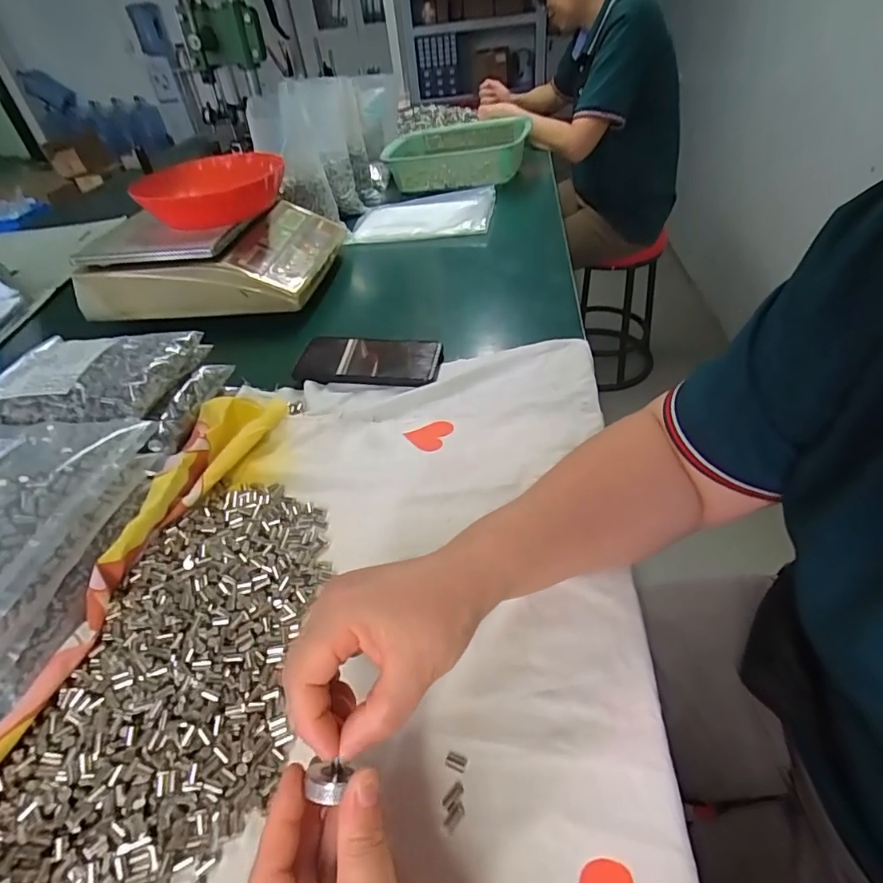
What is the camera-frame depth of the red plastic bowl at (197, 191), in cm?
73.7
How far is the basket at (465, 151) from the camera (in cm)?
106.0
